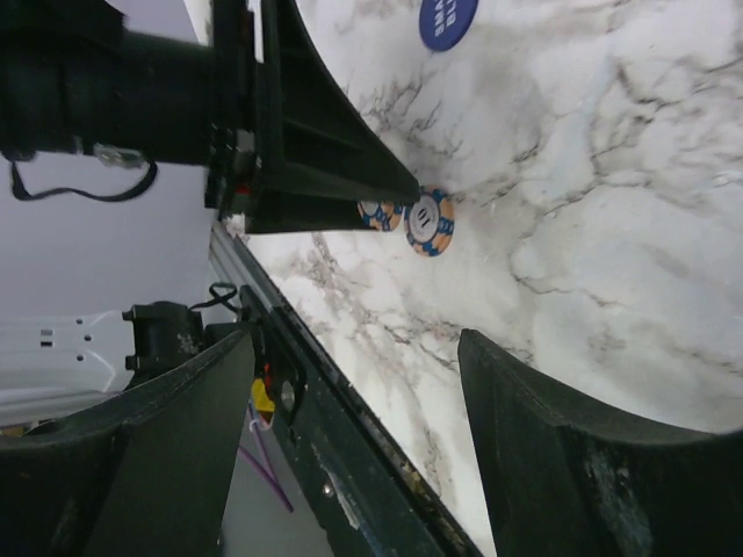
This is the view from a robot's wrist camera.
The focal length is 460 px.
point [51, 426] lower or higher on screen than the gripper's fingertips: lower
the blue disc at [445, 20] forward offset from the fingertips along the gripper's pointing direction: 20 cm
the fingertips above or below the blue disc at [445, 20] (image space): below
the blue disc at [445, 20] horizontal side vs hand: right
